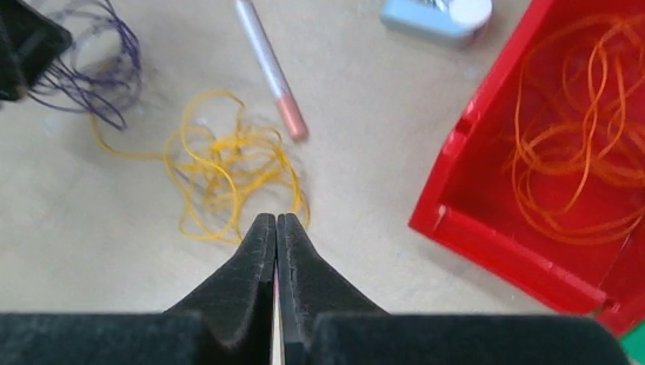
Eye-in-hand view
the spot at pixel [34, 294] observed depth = 384 mm
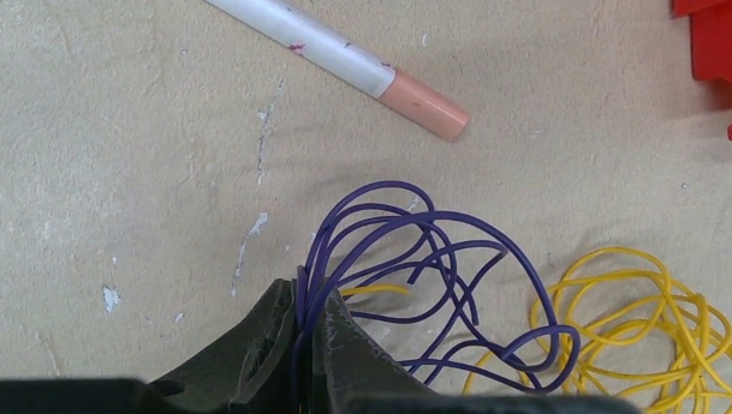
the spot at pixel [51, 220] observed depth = 158 mm
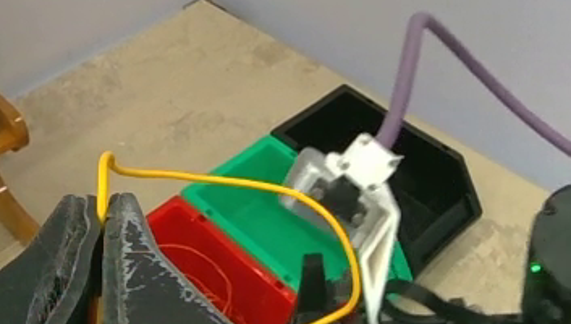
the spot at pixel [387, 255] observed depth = 314 mm
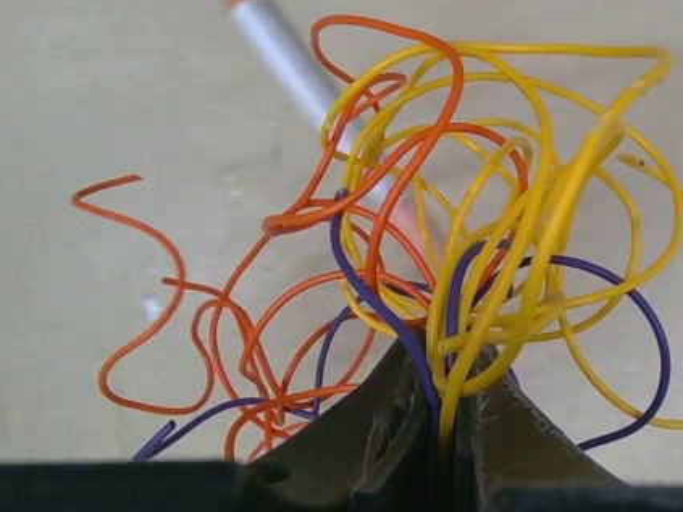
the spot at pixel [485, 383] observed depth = 105 mm
